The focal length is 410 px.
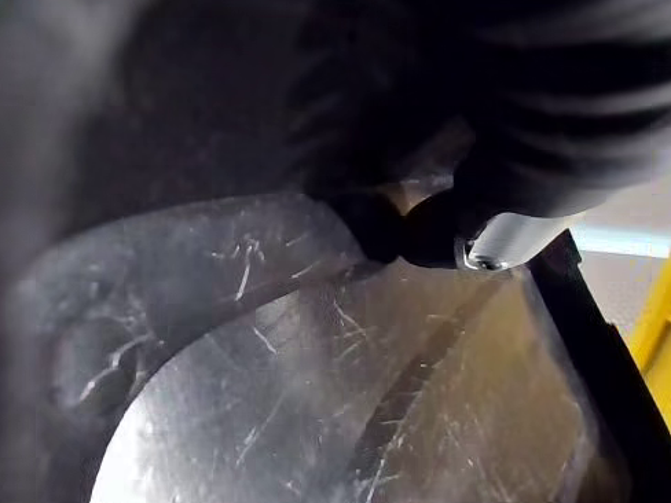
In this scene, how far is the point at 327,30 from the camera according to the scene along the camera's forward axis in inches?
3.33

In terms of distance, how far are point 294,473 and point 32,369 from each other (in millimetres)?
66

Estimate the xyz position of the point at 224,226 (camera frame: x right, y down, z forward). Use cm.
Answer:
(-3.3, -0.7, 12.2)

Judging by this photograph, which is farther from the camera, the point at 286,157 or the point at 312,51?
the point at 286,157

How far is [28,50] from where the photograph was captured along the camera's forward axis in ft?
0.31

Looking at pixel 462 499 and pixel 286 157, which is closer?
pixel 462 499

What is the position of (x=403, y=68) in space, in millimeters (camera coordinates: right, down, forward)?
(13, -36, 86)

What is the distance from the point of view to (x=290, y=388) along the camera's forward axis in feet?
0.33

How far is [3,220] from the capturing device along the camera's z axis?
0.10 m

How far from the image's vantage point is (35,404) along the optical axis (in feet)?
0.30

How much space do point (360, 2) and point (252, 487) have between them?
0.375ft

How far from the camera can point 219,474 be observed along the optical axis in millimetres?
104

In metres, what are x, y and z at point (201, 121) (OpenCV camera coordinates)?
(-0.038, -0.036, 0.117)

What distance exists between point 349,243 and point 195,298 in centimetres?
4.5

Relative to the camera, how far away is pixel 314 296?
0.351ft

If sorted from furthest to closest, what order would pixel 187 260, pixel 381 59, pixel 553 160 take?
1. pixel 187 260
2. pixel 381 59
3. pixel 553 160

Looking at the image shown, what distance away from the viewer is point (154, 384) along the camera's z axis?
0.351 feet

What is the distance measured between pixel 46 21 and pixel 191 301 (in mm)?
73

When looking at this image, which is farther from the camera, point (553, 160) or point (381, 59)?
point (381, 59)

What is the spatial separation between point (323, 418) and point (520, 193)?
2.64 inches

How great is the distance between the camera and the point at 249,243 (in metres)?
0.11

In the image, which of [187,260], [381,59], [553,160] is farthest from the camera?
[187,260]

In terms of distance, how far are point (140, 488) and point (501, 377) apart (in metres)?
0.10
